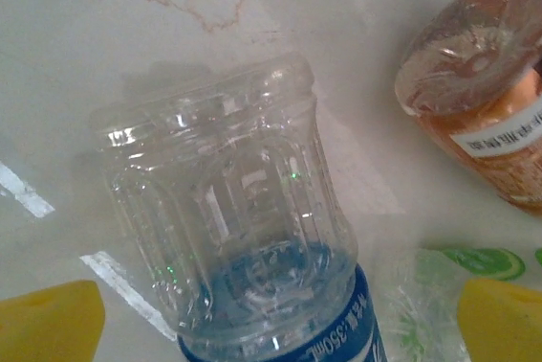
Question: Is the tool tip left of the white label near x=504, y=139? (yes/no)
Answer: Yes.

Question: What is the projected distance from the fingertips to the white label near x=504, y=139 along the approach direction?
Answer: 1.2 in.

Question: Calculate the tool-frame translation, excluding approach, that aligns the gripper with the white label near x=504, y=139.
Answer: 2.5 in right / 1.2 in up.

